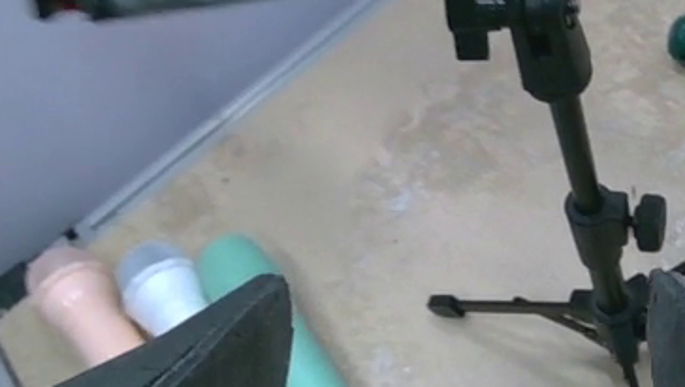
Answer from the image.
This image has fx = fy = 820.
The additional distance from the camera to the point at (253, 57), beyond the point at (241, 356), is 0.558 m.
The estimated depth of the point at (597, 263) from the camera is 0.311 m.
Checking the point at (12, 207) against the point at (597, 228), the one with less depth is the point at (597, 228).
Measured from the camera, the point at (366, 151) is 0.561 m away.
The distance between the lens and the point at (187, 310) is 0.498 m.
